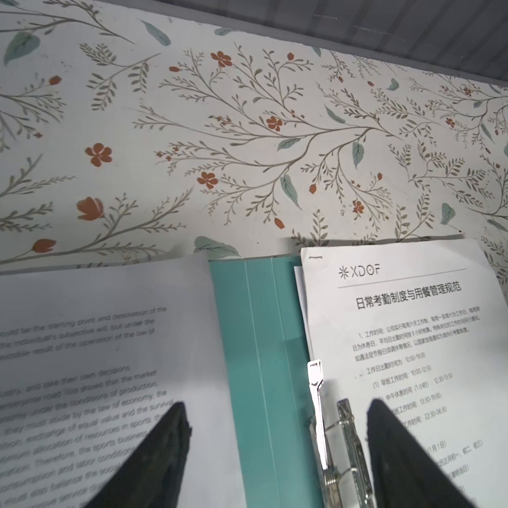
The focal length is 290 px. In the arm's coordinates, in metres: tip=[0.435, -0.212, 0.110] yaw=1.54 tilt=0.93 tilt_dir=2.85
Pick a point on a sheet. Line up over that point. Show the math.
Sheet: at (29, 373)
Where the gripper would land: (226, 408)
Error right in the image ~ -0.103 m
Error up in the image ~ 0.017 m
Image right, in the arm's axes = (cos(yaw), sin(yaw)) = (cos(1.54), sin(1.54)) = (0.031, 1.000)
Image up, in the arm's axes = (-sin(yaw), cos(yaw)) = (-1.000, 0.031)
Move = error right * image right + error up * image up = -0.103 * (0.031, 1.000) + 0.017 * (-1.000, 0.031) = (-0.020, -0.102) m
New position = tip + move = (0.435, -0.212) + (-0.020, -0.102) = (0.415, -0.314) m
Distance to move = sqrt((-0.020)**2 + (-0.102)**2) = 0.104 m
Lined up before the move (within 0.02 m)? 0.104 >= 0.02, so no
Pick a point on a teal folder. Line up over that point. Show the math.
Teal folder: at (255, 284)
Where the gripper would land: (226, 408)
Error right in the image ~ 0.017 m
Error up in the image ~ 0.074 m
Image right, in the arm's axes = (cos(yaw), sin(yaw)) = (cos(1.54), sin(1.54)) = (0.031, 1.000)
Image up, in the arm's axes = (-sin(yaw), cos(yaw)) = (-1.000, 0.031)
Move = error right * image right + error up * image up = 0.017 * (0.031, 1.000) + 0.074 * (-1.000, 0.031) = (-0.073, 0.019) m
New position = tip + move = (0.435, -0.212) + (-0.073, 0.019) = (0.362, -0.193) m
Distance to move = sqrt((-0.073)**2 + 0.019**2) = 0.075 m
Lined up before the move (within 0.02 m)? 0.075 >= 0.02, so no
